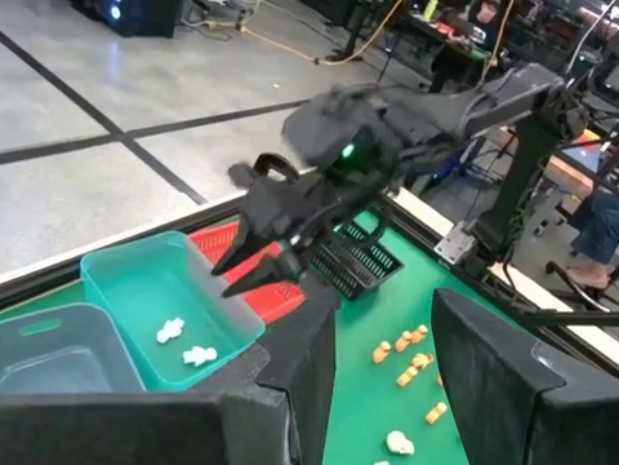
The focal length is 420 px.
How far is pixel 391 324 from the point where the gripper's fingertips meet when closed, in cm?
56.3

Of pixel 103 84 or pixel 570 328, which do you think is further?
pixel 103 84

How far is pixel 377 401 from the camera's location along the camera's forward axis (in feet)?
1.740

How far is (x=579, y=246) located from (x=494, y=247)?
203.7 centimetres

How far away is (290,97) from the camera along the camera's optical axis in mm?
3569

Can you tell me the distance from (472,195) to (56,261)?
2955 millimetres

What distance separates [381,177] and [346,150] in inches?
2.44

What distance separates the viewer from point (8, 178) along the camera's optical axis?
1781 millimetres

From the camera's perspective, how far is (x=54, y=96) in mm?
2348

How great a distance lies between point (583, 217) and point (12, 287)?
106.28 inches

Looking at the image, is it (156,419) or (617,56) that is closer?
(156,419)

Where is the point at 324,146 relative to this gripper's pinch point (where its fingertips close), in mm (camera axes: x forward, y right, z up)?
(237, -7, 90)

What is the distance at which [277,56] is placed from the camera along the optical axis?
4257mm

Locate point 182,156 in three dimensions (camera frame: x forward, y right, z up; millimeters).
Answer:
(2352, -685, 411)

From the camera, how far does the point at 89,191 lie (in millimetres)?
1898

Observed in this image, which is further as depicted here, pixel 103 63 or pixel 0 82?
pixel 103 63

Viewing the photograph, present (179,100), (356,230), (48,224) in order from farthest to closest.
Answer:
(179,100) → (48,224) → (356,230)

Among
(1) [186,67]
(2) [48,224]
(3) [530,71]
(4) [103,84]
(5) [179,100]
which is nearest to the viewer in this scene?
(3) [530,71]

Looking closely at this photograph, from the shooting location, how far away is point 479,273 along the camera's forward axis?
794 mm

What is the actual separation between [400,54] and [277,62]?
1.732m

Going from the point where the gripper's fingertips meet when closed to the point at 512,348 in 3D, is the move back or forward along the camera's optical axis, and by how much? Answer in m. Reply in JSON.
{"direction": "back", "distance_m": 0.039}

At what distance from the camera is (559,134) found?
1.687 feet

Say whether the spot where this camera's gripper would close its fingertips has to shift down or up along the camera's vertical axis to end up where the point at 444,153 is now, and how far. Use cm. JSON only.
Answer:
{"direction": "up", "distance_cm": 10.0}

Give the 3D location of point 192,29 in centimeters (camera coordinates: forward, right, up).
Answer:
(389.7, -104.6, 184.2)

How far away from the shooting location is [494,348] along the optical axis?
0.069 meters

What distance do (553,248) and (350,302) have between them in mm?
2969

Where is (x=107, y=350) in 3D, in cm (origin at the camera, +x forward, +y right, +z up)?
(43.6, -20.1, -11.9)
